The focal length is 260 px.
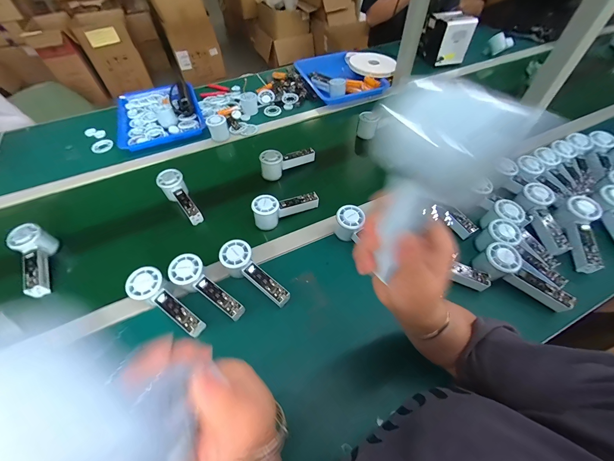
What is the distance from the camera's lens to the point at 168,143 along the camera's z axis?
792mm

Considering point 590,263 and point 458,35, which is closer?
point 590,263

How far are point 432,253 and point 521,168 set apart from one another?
1.980 feet

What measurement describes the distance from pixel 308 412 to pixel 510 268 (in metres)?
0.417

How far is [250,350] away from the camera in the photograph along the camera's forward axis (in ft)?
1.491

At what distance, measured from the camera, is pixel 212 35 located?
7.466ft

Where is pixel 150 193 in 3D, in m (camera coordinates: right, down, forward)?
(-0.427, -0.100, 0.714)

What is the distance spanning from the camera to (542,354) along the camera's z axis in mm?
256

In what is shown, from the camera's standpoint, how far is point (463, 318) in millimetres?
329

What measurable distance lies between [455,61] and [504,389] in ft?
3.927

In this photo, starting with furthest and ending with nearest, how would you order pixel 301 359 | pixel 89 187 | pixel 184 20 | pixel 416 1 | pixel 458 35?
pixel 184 20 → pixel 458 35 → pixel 416 1 → pixel 89 187 → pixel 301 359

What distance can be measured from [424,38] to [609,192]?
0.871m

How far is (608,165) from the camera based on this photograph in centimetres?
63.6

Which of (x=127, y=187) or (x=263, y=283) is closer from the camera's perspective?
(x=263, y=283)

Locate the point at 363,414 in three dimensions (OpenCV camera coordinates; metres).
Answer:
(0.087, 0.283, 0.404)

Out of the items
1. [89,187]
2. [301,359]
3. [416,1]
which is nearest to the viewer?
[301,359]

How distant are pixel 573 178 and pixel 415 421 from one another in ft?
2.314

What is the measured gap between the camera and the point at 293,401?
426 mm

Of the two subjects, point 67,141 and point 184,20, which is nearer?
point 67,141

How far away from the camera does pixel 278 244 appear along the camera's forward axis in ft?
1.867

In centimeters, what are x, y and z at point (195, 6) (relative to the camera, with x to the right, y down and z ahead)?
(-90.4, -181.8, 212.7)

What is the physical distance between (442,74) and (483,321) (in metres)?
1.100

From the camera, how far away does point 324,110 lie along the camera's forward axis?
88.8 centimetres
